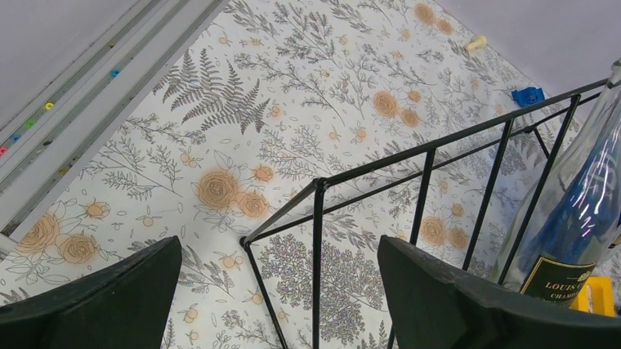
### Along the gripper's pointing direction, how far is the fingertip plane from the bottle at pixel (568, 237), in meters?
Still 0.107 m.

### how much left or right till im lined up with the bottle at pixel (568, 237)
Measure in meters.
For the bottle at pixel (568, 237): 0.276 m right.

